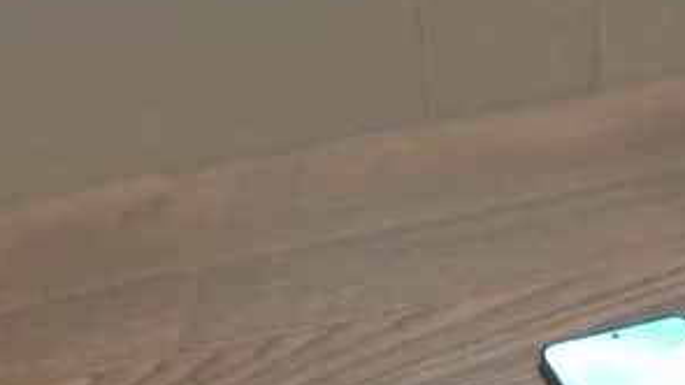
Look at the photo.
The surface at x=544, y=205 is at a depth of 490 mm.
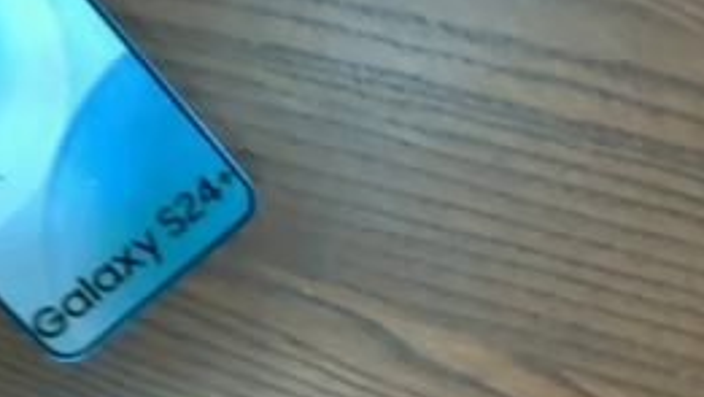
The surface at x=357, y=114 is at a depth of 266 mm.
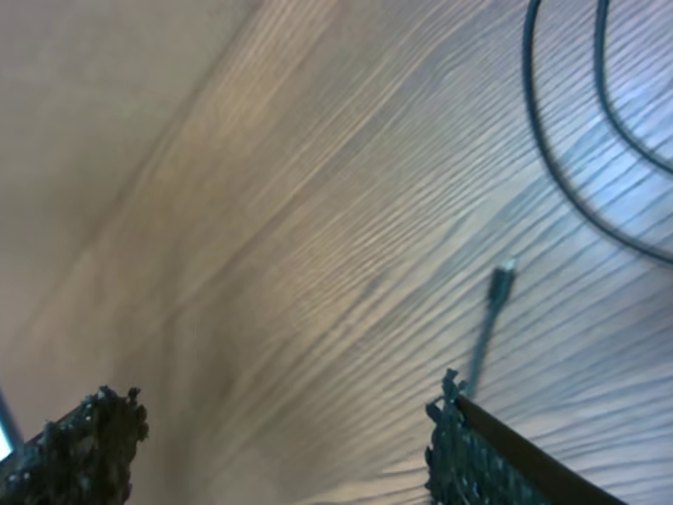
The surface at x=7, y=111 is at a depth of 355 mm.
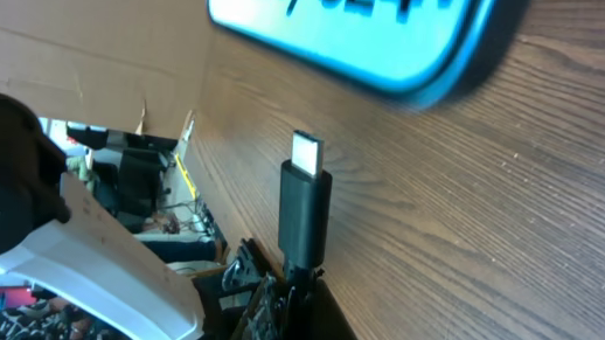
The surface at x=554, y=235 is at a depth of 257 mm.
